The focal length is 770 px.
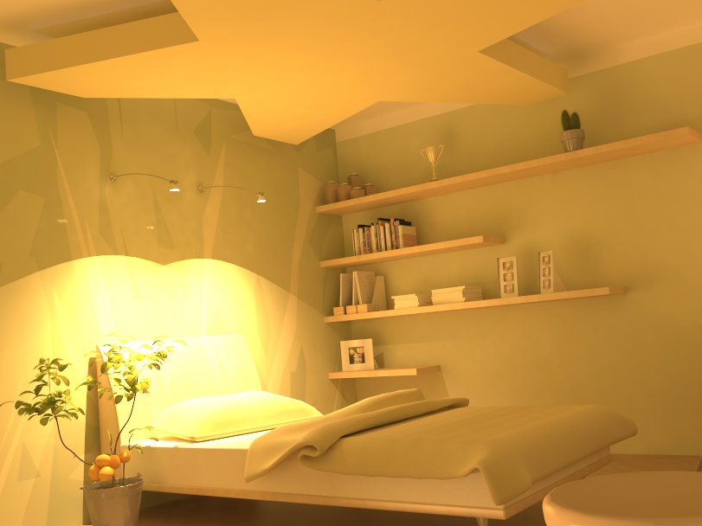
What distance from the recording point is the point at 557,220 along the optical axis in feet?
15.6

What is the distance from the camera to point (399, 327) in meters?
5.47

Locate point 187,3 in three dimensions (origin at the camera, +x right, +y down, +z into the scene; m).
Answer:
(-0.63, -1.00, 3.00)

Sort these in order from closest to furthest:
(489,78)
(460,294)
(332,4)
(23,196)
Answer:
(332,4)
(23,196)
(489,78)
(460,294)

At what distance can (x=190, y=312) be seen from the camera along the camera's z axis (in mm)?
4562

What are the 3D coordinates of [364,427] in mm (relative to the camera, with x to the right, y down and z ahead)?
(58, 679, 3157)

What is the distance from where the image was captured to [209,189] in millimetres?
4797

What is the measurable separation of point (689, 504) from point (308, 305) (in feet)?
14.2

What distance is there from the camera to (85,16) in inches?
143

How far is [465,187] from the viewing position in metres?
5.04

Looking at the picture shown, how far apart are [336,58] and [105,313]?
5.91 feet

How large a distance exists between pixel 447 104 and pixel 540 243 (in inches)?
47.2

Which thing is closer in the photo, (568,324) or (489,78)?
(489,78)

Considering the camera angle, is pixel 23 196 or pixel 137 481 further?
pixel 23 196

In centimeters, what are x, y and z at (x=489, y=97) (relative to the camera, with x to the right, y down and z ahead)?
(82, -98, 450)

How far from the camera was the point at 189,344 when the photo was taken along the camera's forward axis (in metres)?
4.42

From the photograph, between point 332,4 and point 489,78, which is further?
point 489,78

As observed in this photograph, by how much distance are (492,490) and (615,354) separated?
233 centimetres

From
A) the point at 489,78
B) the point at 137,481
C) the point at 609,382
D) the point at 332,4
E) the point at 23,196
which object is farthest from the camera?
the point at 609,382

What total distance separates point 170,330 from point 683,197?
3013 millimetres

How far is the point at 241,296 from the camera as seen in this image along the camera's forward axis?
4.90 m

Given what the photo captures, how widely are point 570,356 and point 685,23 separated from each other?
79.8 inches

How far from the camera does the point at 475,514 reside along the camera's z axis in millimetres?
2604
